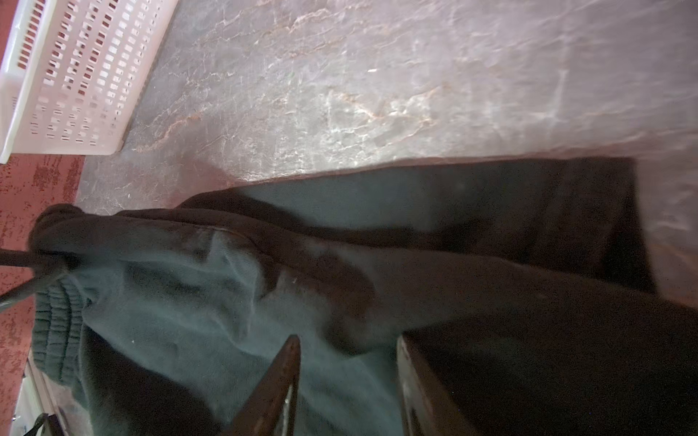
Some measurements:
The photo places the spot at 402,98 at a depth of 15.9 cm.
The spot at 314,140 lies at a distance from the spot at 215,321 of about 13.5 cm.
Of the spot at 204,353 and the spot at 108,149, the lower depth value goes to the spot at 204,353.
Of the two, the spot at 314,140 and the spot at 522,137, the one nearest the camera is the spot at 522,137.
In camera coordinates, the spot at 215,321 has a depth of 15.4 cm.
